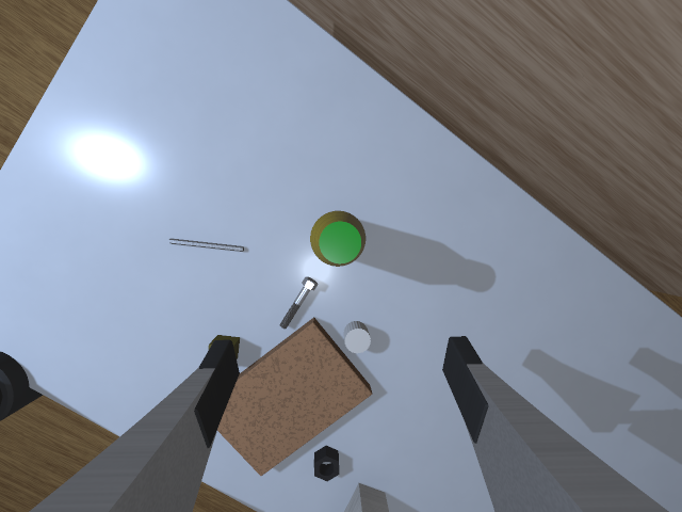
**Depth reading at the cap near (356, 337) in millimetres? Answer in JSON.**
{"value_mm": 321}

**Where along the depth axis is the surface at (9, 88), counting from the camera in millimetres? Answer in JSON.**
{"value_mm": 966}

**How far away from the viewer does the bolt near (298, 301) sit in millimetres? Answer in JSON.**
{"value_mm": 324}

